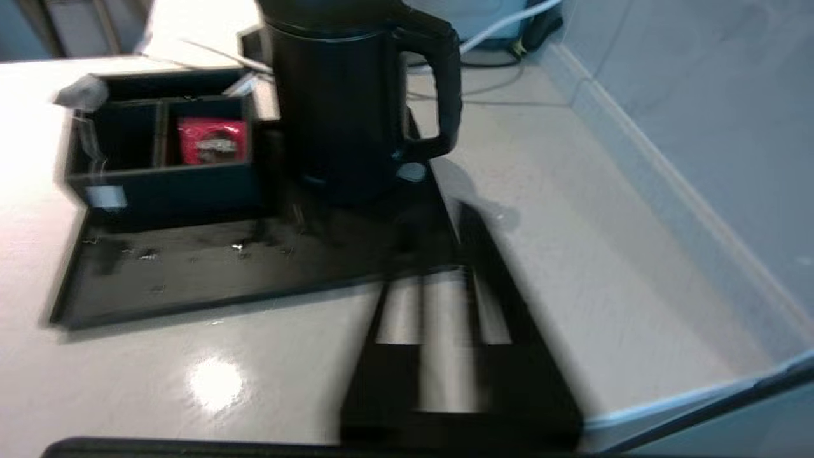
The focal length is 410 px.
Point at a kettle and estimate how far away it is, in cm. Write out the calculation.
Pixel: (337, 107)
Opposite edges: (279, 103), (460, 96)
Span in pixels = sqrt((460 - 279)^2 + (103 - 96)^2) = 181 px
Physical span: about 16.0 cm
Depth = focal length * physical span / span in pixels = 410 * 16.0 / 181 = 36.2 cm
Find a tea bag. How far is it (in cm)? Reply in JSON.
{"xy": [79, 96], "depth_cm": 37.9}
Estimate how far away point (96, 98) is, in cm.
39.0
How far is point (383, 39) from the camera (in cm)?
31.2
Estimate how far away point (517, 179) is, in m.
0.487
